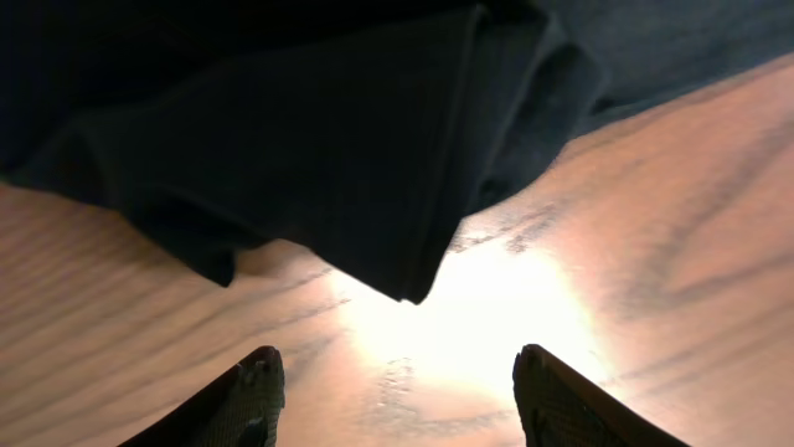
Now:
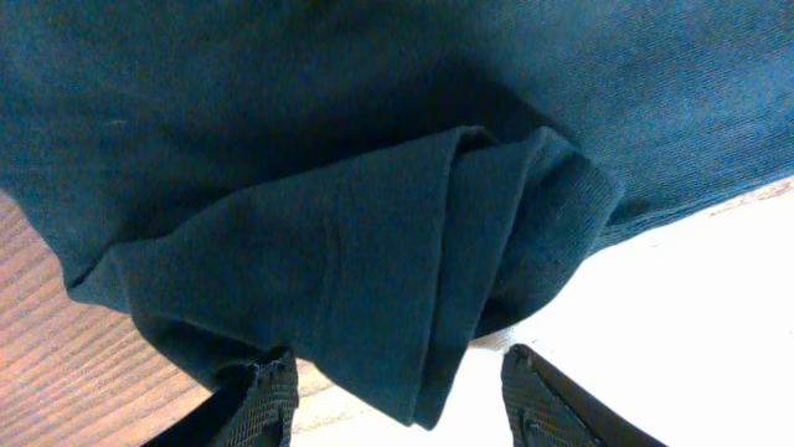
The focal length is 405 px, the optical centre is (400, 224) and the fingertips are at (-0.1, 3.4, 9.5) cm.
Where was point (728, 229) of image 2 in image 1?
[668, 129]
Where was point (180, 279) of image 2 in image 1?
[175, 148]
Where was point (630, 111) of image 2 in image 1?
[610, 12]
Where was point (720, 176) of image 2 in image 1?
[669, 80]
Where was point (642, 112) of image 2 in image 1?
[619, 15]
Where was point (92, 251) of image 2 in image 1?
[40, 121]
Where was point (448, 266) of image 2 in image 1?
[459, 144]
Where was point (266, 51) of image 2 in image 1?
out of view
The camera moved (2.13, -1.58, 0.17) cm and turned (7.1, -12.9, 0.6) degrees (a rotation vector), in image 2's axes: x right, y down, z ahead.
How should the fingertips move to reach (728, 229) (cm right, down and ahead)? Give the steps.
In image 1: (668, 129)
Lens distortion: small
Without the rotation = (668, 129) rotated by (-7.1, 12.9, -0.6) degrees = (814, 163)
Shift in x = 814 - 728 = 86 px
Pixels from centre = 814 - 400 = 414 px
Depth = (focal length × move right - pixels from centre × move ahead) / shift = (405 × 2.13 - 414 × 0.17) / 86 = (862.65 - 70.38) / 86 = 792.27 / 86 = 9.2 cm
Right of the camera = (x - centre x) × depth / focal length = (728 - 400) × 9.2 / 405 = 7.5 cm
Down from the camera = (y - centre y) × depth / focal length = (229 - 224) × 9.2 / 405 = 0.1 cm
From the fingertips = (right, down, depth) - fingertips = (7.5, 0.1, 9.2) - (-0.1, 3.4, 9.5) = (7.6, -3.3, -0.3) cm
Is that point where the fingertips would close? no
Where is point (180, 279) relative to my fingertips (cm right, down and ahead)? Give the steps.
In image 1: (175, 148)
Lens distortion: small
Without the rotation = (175, 148) rotated by (-7.1, 12.9, -0.6) degrees = (285, 205)
Shift in x = 285 - 180 = 105 px
Pixels from centre = 285 - 400 = -115 px
Depth = (focal length × move right - pixels from centre × move ahead) / shift = (405 × 2.13 - (-115) × 0.17) / 105 = (862.65 - (-19.55)) / 105 = 882.2 / 105 = 8.4 cm
Right of the camera = (x - centre x) × depth / focal length = (180 - 400) × 8.4 / 405 = -4.6 cm
Down from the camera = (y - centre y) × depth / focal length = (279 - 224) × 8.4 / 405 = 1.1 cm
From the fingertips = (right, down, depth) - fingertips = (-4.6, 1.1, 8.4) - (-0.1, 3.4, 9.5) = (-4.5, -2.3, -1.1) cm
Is that point where the fingertips would close? no
